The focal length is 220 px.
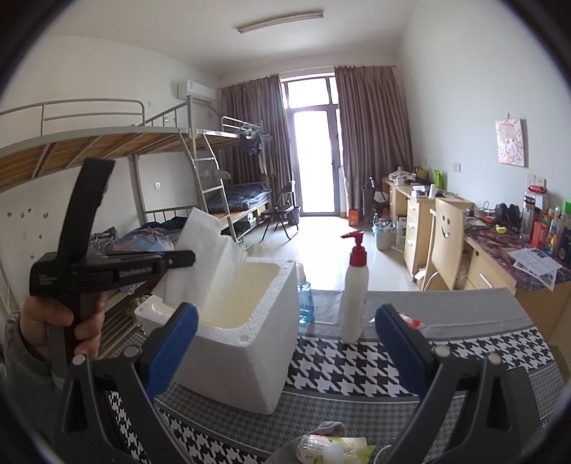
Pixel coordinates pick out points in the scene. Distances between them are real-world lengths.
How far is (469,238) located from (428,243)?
93.3cm

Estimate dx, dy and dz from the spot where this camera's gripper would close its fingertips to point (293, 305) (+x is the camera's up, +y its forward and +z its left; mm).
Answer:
(-57, 189, -10)

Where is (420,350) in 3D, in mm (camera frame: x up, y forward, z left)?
(-42, 65, -52)

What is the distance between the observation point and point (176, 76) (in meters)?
2.350

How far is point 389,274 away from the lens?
76.39 inches

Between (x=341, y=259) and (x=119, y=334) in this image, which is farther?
(x=341, y=259)

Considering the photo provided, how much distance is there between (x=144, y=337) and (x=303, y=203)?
3.784 metres

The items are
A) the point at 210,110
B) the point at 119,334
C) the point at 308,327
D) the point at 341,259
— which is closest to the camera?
the point at 308,327

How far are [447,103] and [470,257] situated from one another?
1.779 meters

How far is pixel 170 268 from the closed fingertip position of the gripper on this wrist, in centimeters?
13.9

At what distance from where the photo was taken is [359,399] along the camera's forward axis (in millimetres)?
240

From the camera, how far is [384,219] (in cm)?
256.8

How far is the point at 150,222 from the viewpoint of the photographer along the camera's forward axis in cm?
232.7

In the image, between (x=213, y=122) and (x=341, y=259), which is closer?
(x=341, y=259)

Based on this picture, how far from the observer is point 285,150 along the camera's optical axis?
3525 millimetres

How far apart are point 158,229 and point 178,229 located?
10.15 inches

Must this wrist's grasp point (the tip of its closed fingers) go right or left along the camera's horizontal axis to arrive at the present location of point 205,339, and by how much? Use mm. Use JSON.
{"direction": "left", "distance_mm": 77}

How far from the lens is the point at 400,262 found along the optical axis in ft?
6.941

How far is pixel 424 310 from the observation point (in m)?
0.389

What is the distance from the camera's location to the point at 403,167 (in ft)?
10.154

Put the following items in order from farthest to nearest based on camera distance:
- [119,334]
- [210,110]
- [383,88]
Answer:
[210,110] > [383,88] > [119,334]

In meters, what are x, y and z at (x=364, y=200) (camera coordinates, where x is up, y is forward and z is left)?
(0.639, 3.053, -1.166)

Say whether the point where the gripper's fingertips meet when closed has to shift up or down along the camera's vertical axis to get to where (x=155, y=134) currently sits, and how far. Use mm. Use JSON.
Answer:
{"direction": "up", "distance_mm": 929}

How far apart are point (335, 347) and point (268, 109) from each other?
3.954 m

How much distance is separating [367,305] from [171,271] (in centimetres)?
39.4

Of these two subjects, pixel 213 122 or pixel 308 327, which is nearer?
pixel 308 327

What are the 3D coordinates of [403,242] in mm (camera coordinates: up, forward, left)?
(9, 2285, -1362)
